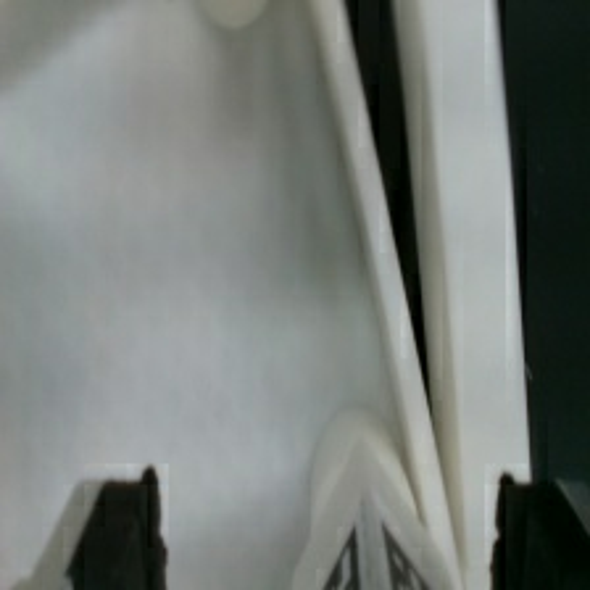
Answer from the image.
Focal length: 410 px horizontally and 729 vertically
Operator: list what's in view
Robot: pale flat panel with raised rim, white strip, white pointed part with black markings, dark gripper fingertips, dark background
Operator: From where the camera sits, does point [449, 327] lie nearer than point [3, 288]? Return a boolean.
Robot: True
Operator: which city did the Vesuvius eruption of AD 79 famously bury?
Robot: Pompeii
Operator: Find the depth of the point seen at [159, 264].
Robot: 14.4 cm
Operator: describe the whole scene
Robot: A pale grey-white panel with a raised rim fills most of the left side, and a white strip runs beside it with a dark gap between them. The far right is nearly black. Dark gripper fingertips show at the bottom left and bottom right, with a white pointed piece carrying black markings between them.
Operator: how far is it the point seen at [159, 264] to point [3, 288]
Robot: 5.5 cm
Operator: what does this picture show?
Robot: A blurry close-up from a gripper camera of a pale rimmed panel next to a white strip, with a white pointed part with black markings at the bottom.
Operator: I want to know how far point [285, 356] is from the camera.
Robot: 14.6 cm
